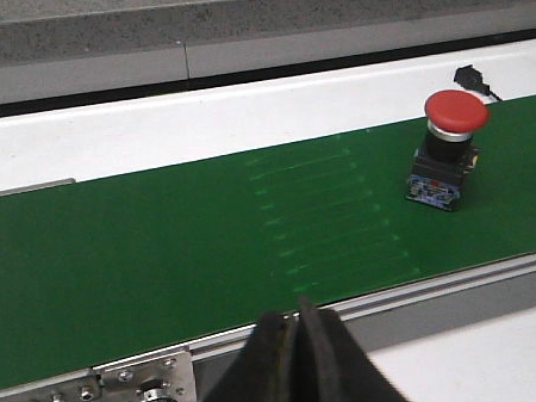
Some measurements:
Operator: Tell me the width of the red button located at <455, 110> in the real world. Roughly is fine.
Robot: 4 cm.
